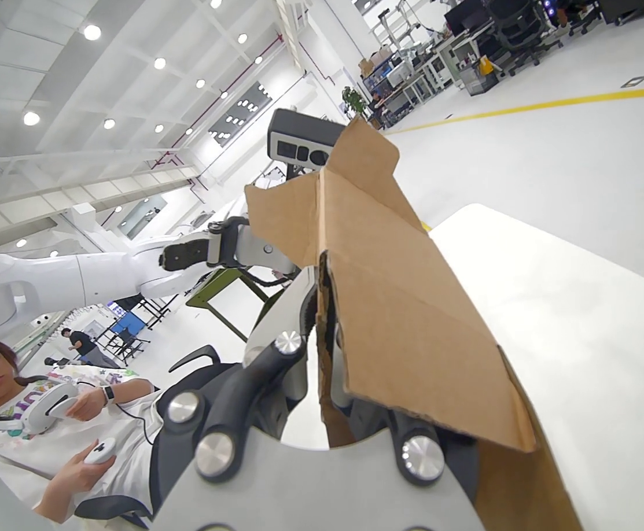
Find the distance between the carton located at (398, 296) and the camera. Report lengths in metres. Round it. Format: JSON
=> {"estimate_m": 0.09}
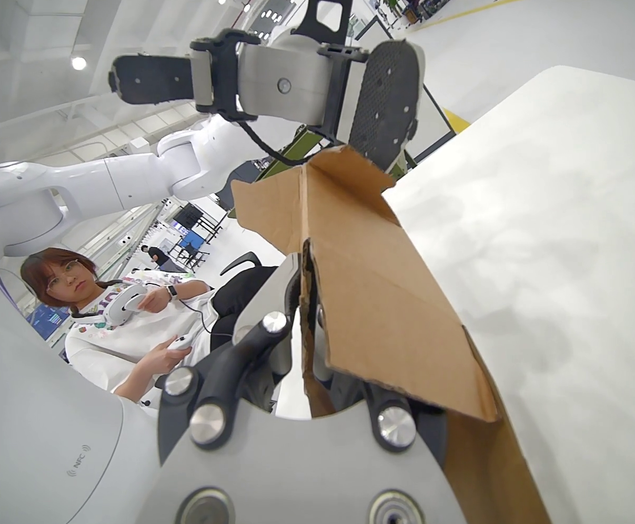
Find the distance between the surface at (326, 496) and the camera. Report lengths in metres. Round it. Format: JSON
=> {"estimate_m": 0.05}
